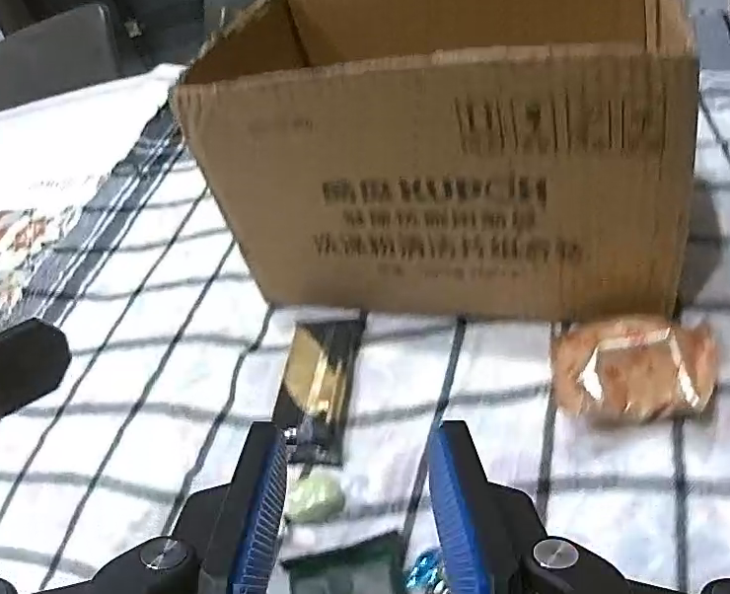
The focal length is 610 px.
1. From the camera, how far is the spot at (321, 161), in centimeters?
26.7 cm or so.
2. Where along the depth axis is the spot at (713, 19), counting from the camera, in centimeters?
It's about 50.2 cm away.
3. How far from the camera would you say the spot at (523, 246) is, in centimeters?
27.1 cm, roughly.
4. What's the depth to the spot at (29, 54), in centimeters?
85.3 cm.
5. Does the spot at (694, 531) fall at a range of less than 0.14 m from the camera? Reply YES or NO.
NO
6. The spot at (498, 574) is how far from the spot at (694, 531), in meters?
roughly 0.191 m
